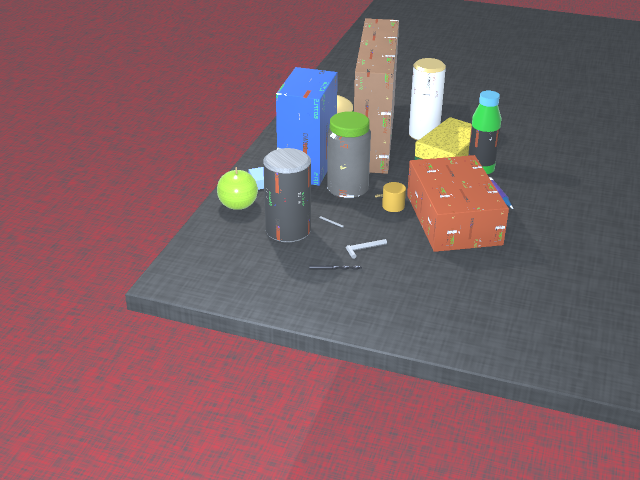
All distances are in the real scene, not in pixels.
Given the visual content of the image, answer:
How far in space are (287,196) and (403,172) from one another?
0.932ft

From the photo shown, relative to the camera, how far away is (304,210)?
4.135ft

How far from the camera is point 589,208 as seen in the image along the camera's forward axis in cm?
136.3

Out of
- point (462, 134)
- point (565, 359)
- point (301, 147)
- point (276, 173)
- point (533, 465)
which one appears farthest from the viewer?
point (533, 465)

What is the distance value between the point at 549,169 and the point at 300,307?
0.538 m

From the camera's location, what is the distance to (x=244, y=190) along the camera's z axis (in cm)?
132.1

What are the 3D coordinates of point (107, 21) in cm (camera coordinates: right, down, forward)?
(-91.1, -93.7, 383.7)

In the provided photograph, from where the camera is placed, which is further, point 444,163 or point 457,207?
point 444,163

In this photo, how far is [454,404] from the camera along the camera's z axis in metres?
1.970

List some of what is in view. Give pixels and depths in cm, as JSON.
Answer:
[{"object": "hex key", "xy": [364, 246], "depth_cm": 126.9}, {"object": "box", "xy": [377, 86], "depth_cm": 136.1}]

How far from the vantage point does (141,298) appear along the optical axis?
1.180 meters

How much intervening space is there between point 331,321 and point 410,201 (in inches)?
12.24

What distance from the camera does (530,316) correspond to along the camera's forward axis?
1.150 metres

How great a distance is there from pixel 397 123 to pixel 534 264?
0.452m

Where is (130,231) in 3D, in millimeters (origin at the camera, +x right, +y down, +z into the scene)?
(-534, -24, 2520)

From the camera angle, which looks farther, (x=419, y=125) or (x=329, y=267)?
(x=419, y=125)

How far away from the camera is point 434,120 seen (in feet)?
4.957

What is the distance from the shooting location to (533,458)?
1844 mm
